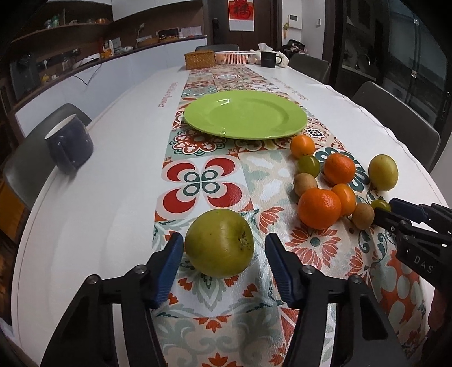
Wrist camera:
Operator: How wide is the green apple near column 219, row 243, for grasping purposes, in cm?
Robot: Maybe 4.7 cm.
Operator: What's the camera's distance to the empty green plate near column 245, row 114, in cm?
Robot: That's 29.8 cm.
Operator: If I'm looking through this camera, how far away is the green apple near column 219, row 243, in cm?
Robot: The camera is 10.2 cm from the green apple near column 219, row 243.
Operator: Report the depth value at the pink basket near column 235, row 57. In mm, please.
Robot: Looks like 755 mm.
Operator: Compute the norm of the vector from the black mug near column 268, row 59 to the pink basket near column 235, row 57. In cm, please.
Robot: It's about 18.5 cm.
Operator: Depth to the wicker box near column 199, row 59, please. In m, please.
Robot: It's 0.713 m away.
